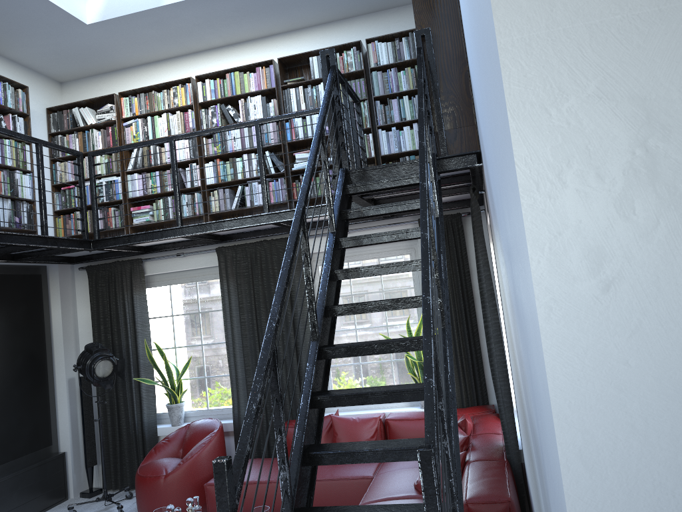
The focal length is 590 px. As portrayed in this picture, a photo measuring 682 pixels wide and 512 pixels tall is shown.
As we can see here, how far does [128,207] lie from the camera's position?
20.2 feet

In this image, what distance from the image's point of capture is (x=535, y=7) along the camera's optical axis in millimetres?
1058

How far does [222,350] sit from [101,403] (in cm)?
126

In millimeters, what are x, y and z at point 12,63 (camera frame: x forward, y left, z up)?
(6096, 3388, 1740)

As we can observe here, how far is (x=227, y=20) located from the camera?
18.9 ft

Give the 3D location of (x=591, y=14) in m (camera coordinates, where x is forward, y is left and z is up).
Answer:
(1.03, -0.44, 0.38)

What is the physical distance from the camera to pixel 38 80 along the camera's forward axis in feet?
21.1

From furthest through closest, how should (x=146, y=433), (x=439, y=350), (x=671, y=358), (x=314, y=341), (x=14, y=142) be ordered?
(x=146, y=433)
(x=14, y=142)
(x=314, y=341)
(x=439, y=350)
(x=671, y=358)

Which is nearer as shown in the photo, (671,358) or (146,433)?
(671,358)

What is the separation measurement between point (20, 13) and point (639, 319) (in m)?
5.75

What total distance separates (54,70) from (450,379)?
5930 millimetres

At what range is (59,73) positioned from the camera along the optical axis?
6.51m

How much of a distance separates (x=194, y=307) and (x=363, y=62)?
311 centimetres

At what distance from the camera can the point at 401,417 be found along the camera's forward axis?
5.26 m

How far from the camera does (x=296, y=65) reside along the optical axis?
6090mm

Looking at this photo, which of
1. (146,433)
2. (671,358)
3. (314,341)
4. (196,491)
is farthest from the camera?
(146,433)

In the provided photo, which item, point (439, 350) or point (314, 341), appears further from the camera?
point (314, 341)

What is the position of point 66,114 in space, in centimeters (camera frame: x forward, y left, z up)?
(643, 299, 128)

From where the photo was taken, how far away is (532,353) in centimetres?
132

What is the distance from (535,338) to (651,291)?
240 millimetres

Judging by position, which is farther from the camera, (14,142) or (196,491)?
(14,142)

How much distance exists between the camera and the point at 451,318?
5472 mm

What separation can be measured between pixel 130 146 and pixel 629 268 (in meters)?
5.14
